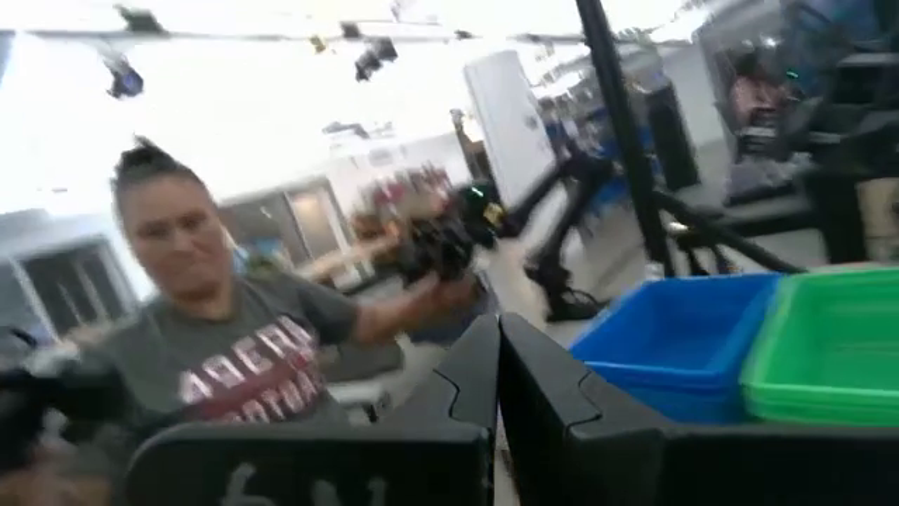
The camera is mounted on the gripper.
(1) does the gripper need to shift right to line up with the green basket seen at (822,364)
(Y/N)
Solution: Y.
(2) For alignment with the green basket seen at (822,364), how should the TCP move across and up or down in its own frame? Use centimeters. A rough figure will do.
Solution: 25 to the right, 13 down
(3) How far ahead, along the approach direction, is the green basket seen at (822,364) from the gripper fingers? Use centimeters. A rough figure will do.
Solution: 17
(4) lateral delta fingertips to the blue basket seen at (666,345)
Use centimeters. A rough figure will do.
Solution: 18 to the right
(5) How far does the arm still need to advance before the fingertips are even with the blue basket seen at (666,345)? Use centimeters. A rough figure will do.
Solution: 26
